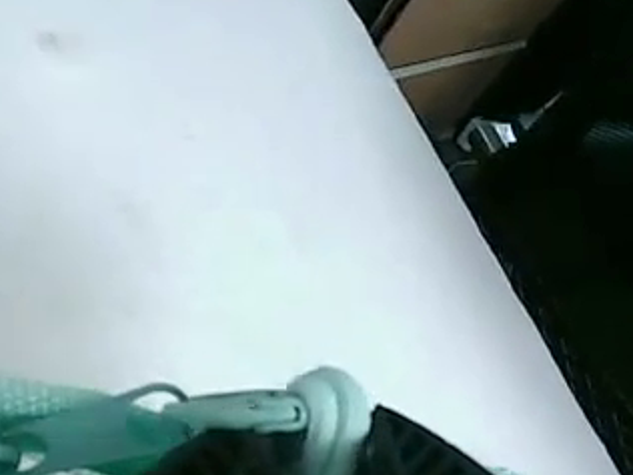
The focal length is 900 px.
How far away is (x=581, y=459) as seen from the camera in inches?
18.93

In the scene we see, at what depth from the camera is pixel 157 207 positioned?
0.406 metres

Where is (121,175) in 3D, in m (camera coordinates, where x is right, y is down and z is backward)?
(-0.085, -0.027, -0.403)

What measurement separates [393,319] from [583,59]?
25.9 centimetres

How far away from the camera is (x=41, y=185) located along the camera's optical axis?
37.9 centimetres

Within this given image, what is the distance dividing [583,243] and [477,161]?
11.8 centimetres

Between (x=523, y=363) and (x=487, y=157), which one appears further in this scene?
(x=487, y=157)

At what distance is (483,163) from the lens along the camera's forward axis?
0.706m

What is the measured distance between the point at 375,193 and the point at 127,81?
0.463 ft

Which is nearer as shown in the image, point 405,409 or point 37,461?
point 37,461

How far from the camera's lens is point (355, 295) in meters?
0.445

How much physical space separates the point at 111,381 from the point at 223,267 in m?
0.079

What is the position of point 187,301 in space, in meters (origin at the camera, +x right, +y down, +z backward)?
(-0.055, 0.028, -0.391)

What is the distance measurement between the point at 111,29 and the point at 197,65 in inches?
1.74

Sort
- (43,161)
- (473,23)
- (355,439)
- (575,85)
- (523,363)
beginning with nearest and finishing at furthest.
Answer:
(355,439), (43,161), (523,363), (575,85), (473,23)

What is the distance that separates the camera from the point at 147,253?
392mm

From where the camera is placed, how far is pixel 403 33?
130.5cm

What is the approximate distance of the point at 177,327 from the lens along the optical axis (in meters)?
0.383

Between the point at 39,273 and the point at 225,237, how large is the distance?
9.0 cm

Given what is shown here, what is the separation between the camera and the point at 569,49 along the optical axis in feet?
2.011

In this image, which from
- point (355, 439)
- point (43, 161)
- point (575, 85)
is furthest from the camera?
point (575, 85)

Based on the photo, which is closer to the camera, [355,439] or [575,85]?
[355,439]

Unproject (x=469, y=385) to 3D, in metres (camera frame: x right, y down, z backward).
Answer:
(0.079, 0.077, -0.459)
